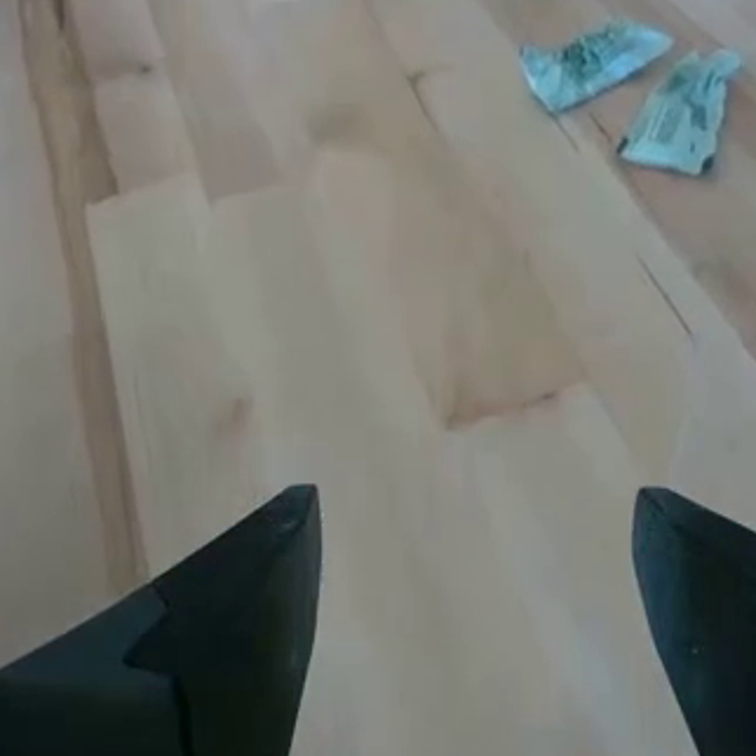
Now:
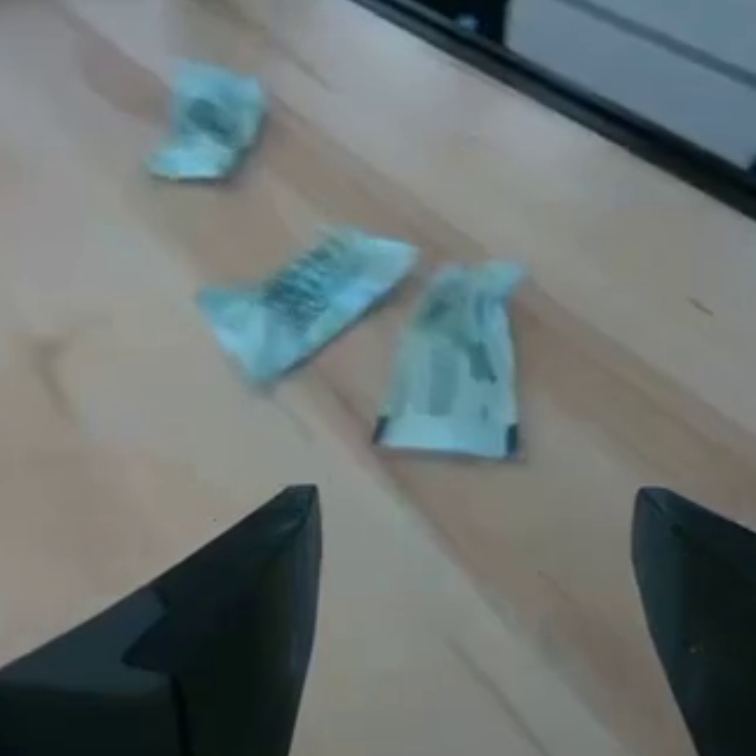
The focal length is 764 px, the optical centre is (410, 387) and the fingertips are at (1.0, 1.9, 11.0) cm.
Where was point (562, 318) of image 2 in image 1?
out of view
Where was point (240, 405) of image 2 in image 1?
[536, 123]
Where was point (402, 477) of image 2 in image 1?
[631, 175]
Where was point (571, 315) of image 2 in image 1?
out of view
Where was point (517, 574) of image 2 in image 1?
[691, 237]
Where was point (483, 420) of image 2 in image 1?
[691, 151]
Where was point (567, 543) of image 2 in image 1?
[728, 227]
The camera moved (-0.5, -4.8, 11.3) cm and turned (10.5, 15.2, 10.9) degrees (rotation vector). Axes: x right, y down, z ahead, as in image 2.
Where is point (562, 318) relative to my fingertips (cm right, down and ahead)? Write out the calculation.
Match in image 1: out of view, so can't triangulate
Estimated depth ≈ 19.5 cm
Right of the camera = (x − centre x) × depth ÷ focal length = (562 − 410) × 19.5 ÷ 764 = 3.9 cm
Down from the camera = (y − centre y) × depth ÷ focal length = (318 − 387) × 19.5 ÷ 764 = -1.8 cm
Offset = (right, down, depth) − fingertips = (3.9, -1.8, 19.5) − (1.0, 1.9, 11.0) = (2.9, -3.7, 8.5) cm
Between the fingers? no
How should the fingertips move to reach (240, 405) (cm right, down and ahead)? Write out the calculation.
Match in image 1: (536, 123)
Lens distortion: small
Corrected for the turn = (536, 123) rotated by (-10.5, -15.2, -10.9) degrees = (295, 273)
Shift in y = 273 − 405 = -132 px
Pixels from centre = 273 − 387 = -114 px
Depth = (focal length × move down − pixels from centre × move ahead) ÷ shift = (764 × (-4.8) − (-114) × 11.3) ÷ (-132) = (-3667.2 − (-1288.2)) ÷ (-132) = -2379 ÷ (-132) = 18.0 cm
Right of the camera = (x − centre x) × depth ÷ focal length = (240 − 410) × 18.0 ÷ 764 = -4.0 cm
Down from the camera = (y − centre y) × depth ÷ focal length = (405 − 387) × 18.0 ÷ 764 = 0.4 cm
Offset = (right, down, depth) − fingertips = (-4.0, 0.4, 18.0) − (1.0, 1.9, 11.0) = (-5.0, -1.5, 7.0) cm
Between the fingers? no
